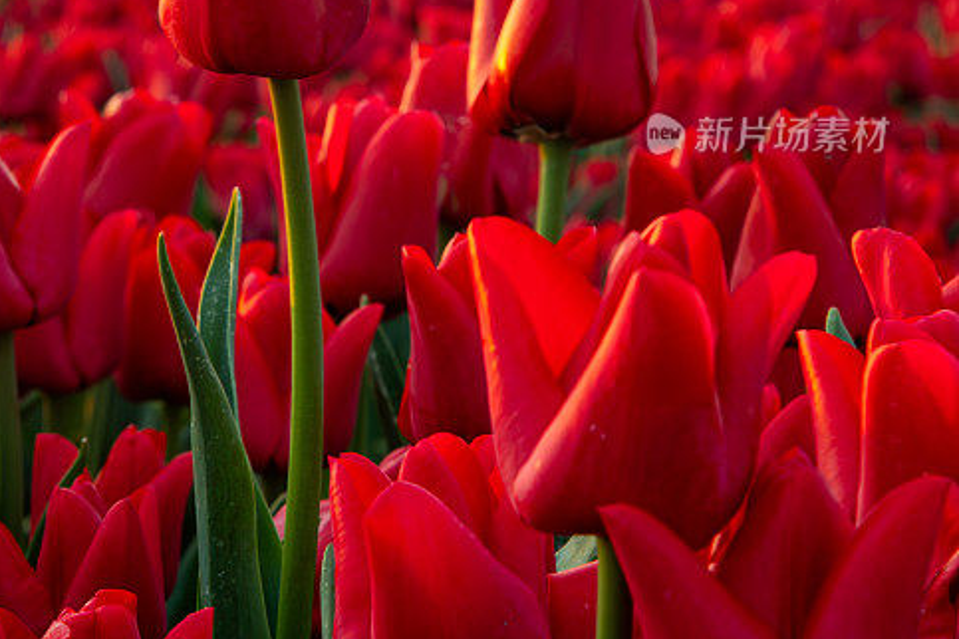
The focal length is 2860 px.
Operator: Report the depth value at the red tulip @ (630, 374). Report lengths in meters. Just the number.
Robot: 0.556
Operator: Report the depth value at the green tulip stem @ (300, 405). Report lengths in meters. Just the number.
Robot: 0.733
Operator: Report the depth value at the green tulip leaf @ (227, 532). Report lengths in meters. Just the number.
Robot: 0.720
